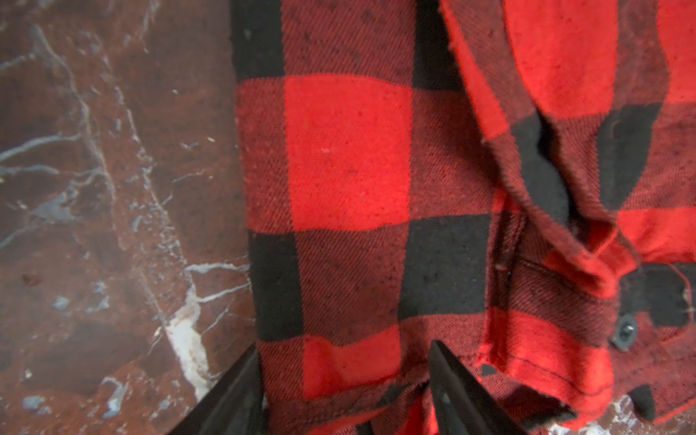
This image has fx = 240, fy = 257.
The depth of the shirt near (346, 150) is 7.0 centimetres.
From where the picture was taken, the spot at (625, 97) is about 8.1 centimetres away.
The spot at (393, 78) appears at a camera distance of 7.2 centimetres.
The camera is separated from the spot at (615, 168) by 8.9 centimetres.
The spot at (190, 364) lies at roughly 9.2 centimetres from the camera.
